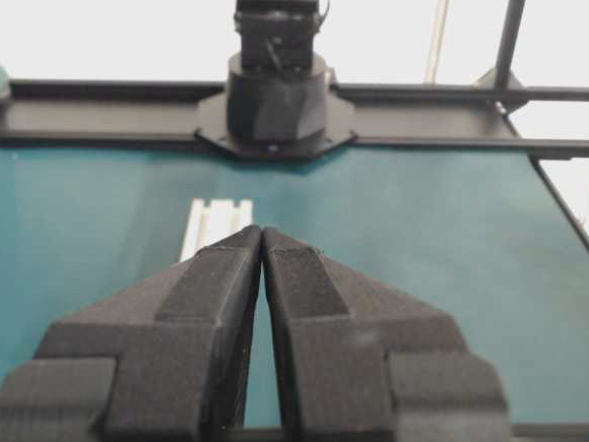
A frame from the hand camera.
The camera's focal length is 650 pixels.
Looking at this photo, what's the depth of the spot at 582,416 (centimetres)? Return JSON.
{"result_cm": 48.0}
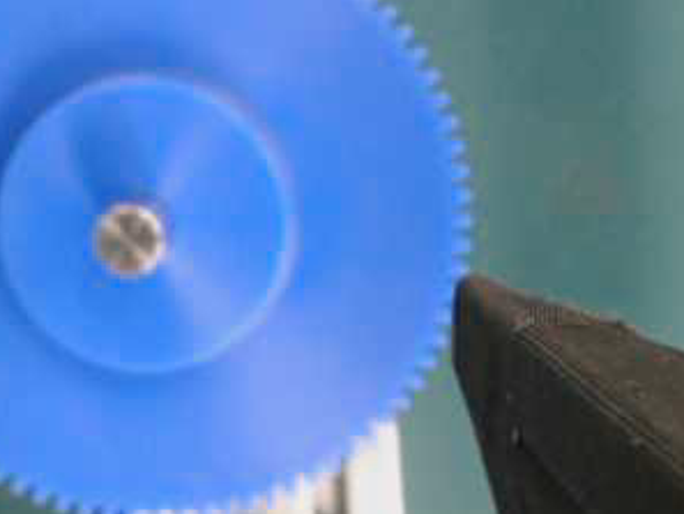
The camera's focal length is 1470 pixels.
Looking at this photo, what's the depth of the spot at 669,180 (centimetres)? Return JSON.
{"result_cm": 33.4}
